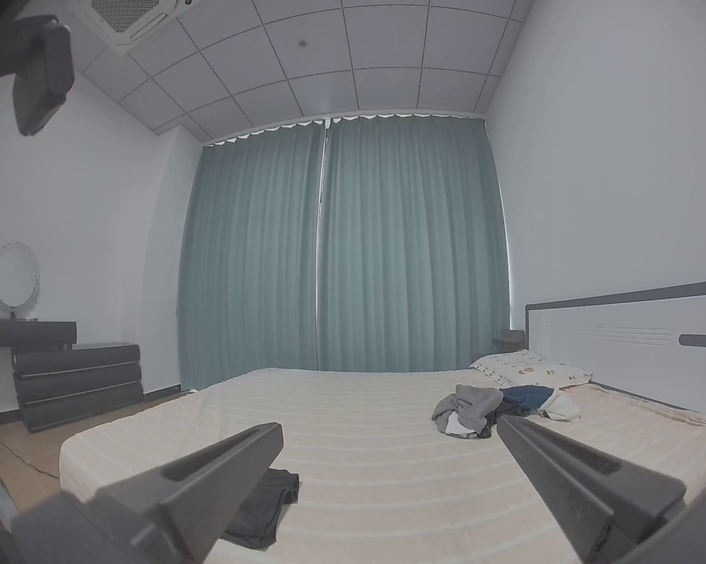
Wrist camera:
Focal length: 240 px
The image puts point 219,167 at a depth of 249 cm.
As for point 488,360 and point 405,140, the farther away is point 405,140.
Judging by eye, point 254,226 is 227 cm from the camera.
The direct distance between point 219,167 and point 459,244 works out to 276 cm.
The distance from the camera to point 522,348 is 148 cm.
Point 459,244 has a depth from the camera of 192 cm.
